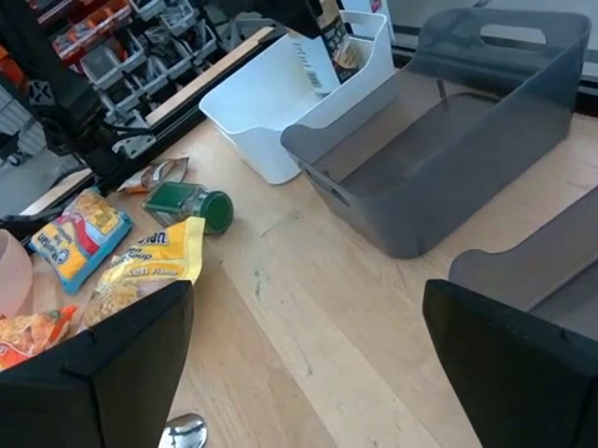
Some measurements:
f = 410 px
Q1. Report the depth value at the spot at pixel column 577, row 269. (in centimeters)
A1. 25 centimeters

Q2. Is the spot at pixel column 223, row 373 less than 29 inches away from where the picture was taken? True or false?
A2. true

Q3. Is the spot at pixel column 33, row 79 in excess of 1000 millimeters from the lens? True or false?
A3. false

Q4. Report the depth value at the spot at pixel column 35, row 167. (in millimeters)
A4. 3443 millimeters

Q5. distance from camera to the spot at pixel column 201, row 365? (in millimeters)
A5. 323 millimeters

